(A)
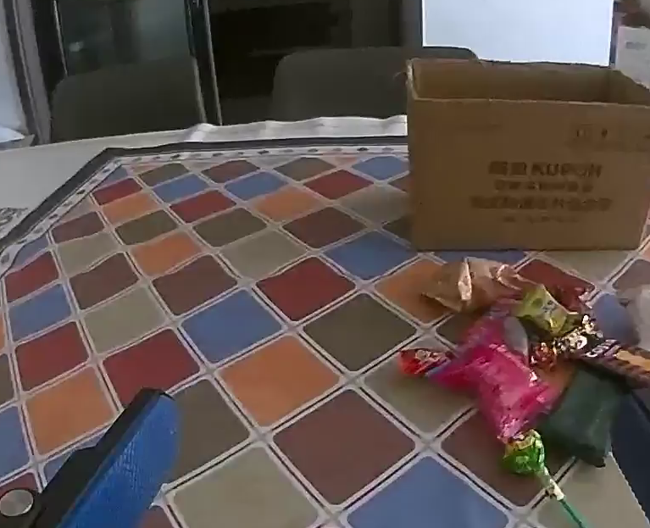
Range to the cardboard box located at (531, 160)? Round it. roughly 41 cm
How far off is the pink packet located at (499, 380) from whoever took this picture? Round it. roughly 30 cm
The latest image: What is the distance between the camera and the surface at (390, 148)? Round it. roughly 72 cm
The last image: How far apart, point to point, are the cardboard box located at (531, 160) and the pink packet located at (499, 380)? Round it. roughly 21 cm
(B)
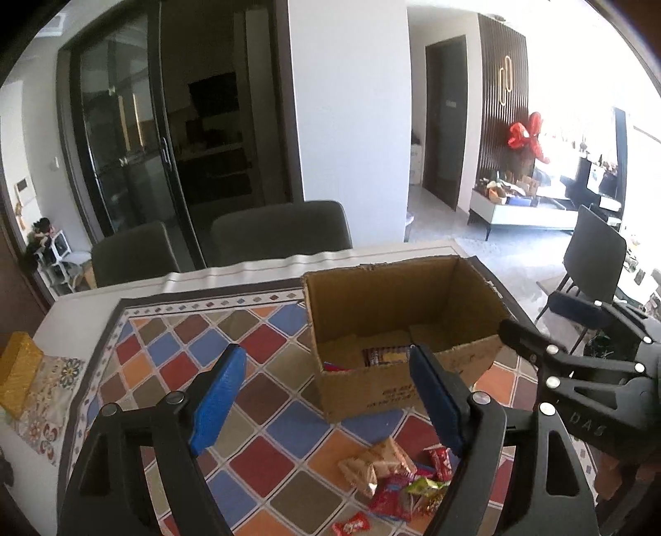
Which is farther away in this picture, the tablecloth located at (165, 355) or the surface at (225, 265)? the surface at (225, 265)
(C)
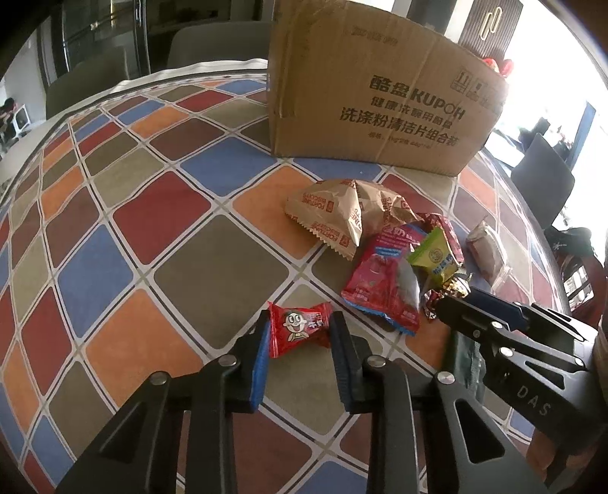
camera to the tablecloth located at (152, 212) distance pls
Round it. roughly 15 cm
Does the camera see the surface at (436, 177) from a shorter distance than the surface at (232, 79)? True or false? true
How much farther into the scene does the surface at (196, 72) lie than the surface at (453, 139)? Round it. roughly 15 cm
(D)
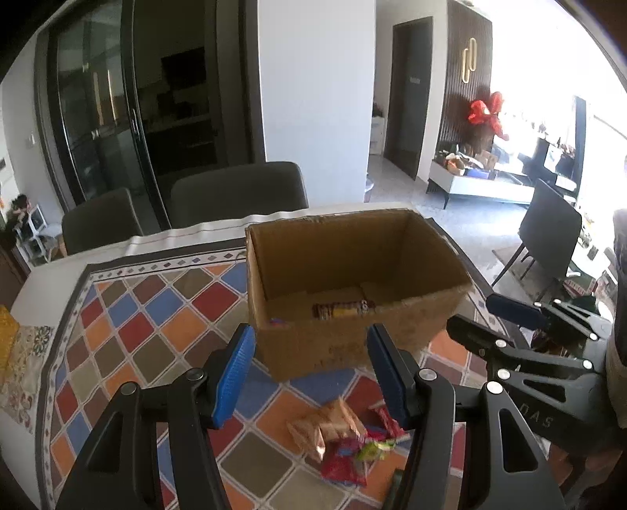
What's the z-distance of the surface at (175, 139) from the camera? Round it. roughly 245 cm
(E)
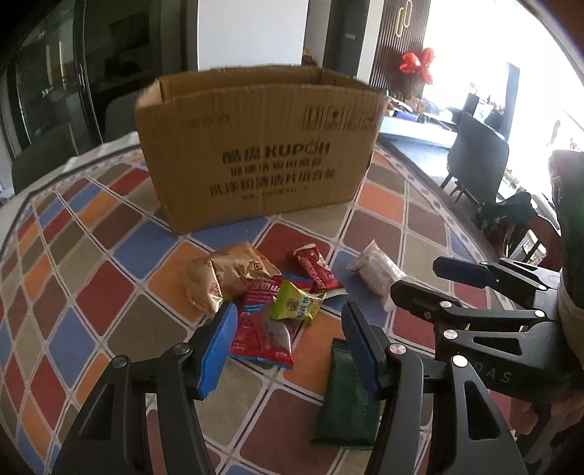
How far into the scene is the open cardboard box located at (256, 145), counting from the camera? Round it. roughly 18 cm
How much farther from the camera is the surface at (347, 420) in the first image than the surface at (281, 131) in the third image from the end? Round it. 16 cm
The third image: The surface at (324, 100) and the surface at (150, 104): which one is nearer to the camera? the surface at (324, 100)
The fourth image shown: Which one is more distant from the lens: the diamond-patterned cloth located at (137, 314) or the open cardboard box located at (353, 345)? the diamond-patterned cloth
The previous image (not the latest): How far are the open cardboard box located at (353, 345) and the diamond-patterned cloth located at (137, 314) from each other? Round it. roughly 39 cm
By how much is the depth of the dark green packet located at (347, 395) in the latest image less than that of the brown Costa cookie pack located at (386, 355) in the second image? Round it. 24 cm
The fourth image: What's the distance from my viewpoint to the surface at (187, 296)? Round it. roughly 40 cm
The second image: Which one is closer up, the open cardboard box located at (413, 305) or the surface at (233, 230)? the open cardboard box located at (413, 305)
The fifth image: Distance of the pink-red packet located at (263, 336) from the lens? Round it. roughly 16 cm
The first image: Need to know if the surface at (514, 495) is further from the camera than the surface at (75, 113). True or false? false
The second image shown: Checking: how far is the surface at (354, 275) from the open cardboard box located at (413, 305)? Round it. roughly 12 cm
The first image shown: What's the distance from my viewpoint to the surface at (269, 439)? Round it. roughly 32 cm
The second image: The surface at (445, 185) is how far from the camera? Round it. roughly 292 cm
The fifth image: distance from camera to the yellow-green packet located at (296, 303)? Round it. roughly 16 cm
